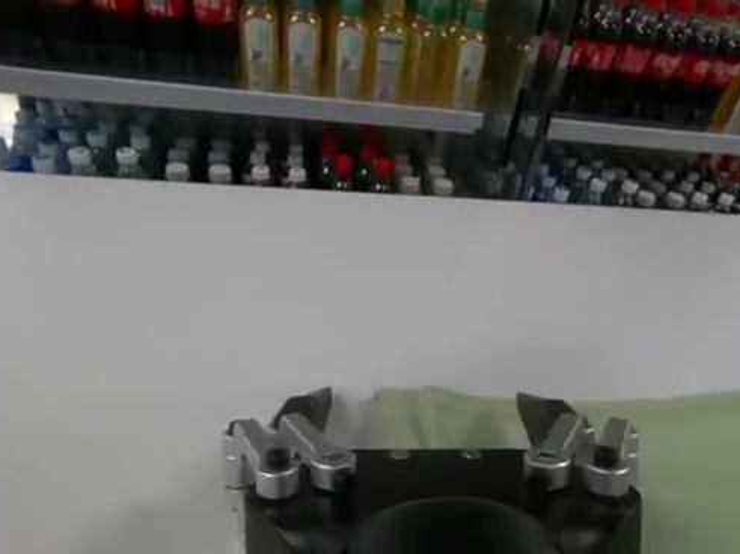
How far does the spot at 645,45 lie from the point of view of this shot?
0.901 meters.
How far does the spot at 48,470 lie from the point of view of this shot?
0.185 meters.
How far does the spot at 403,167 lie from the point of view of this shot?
1.023 meters.
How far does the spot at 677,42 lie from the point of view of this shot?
0.908 meters.
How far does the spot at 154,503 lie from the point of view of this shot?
0.179 meters.
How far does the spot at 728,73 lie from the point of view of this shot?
0.946 meters.
